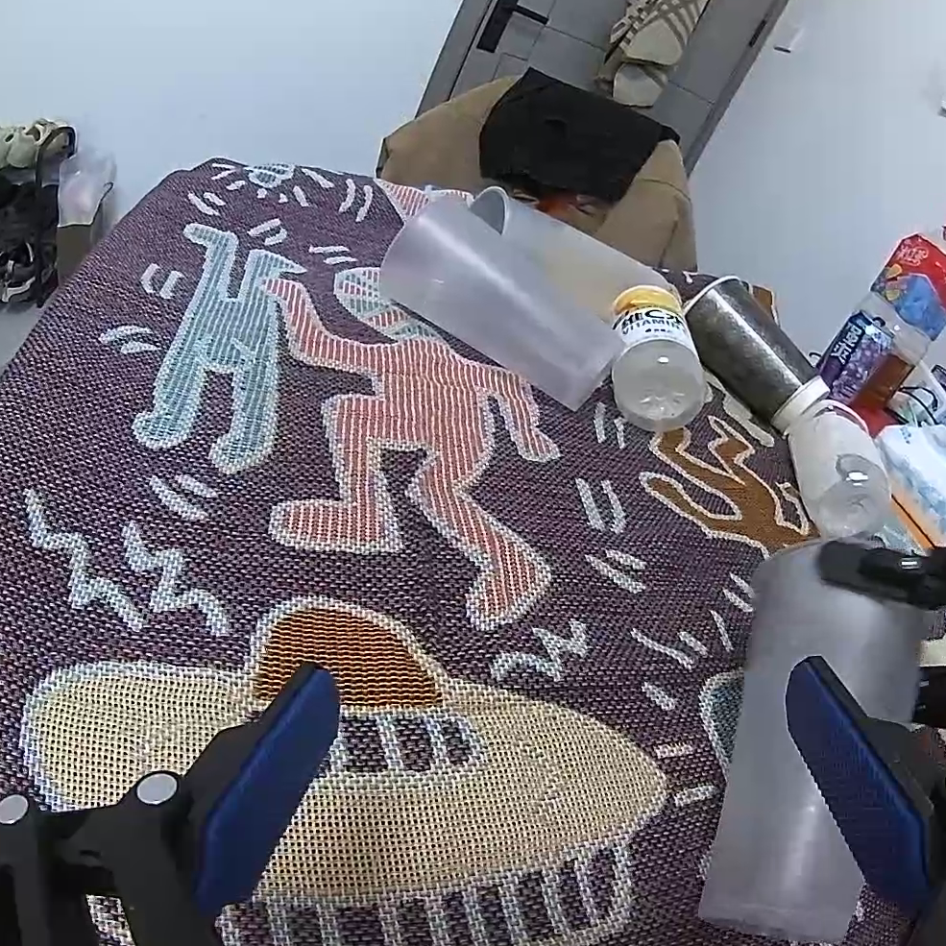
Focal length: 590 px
1. Depth estimate for the frosted plastic cup at [450, 266], please. Measure in meters. Format: JSON
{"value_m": 0.348}
2. For a two-finger grasp, how wide is the frosted plastic cup at [450, 266] in meters? Format: JSON
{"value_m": 0.067}
